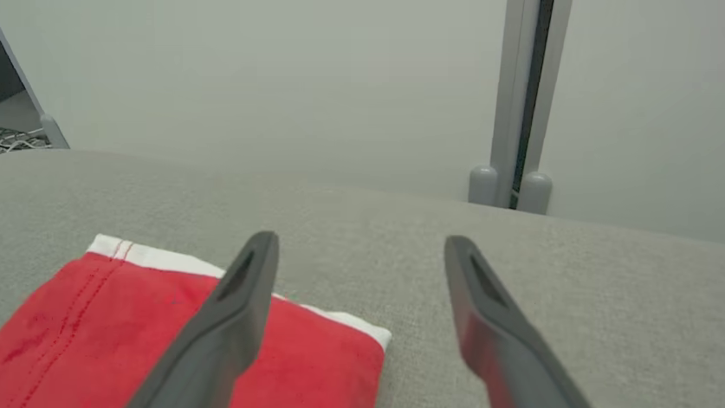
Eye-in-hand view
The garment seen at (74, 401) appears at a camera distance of 14.8 cm.
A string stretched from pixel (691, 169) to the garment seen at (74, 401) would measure 62.3 cm.
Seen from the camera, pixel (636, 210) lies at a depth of 55.7 cm.
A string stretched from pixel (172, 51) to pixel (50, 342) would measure 66.2 cm.
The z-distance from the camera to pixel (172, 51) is 71.7 cm.
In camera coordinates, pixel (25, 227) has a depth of 34.9 cm.
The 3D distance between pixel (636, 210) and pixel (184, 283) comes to 57.7 cm.
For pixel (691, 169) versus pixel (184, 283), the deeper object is pixel (691, 169).
